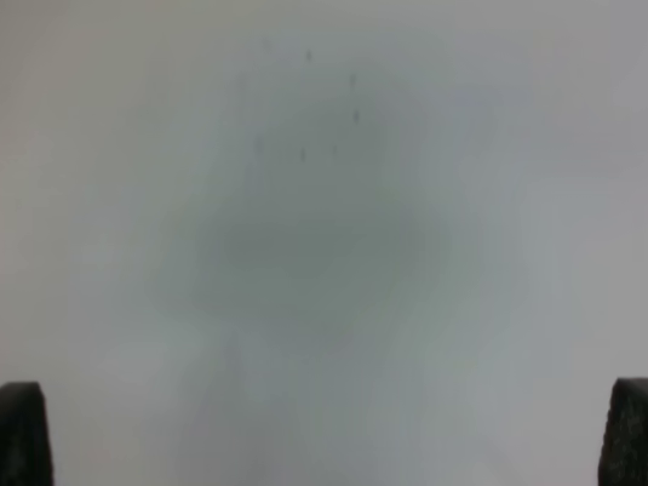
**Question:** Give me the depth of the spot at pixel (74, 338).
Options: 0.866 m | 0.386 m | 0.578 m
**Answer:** 0.386 m

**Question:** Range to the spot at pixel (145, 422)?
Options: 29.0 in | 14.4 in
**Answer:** 14.4 in

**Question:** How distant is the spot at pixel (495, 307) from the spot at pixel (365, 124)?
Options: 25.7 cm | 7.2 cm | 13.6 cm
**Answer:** 13.6 cm

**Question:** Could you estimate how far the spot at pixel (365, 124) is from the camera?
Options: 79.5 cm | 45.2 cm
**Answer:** 45.2 cm

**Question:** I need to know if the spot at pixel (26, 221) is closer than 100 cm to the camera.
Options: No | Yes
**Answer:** Yes

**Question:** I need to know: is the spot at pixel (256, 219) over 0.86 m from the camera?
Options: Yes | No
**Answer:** No

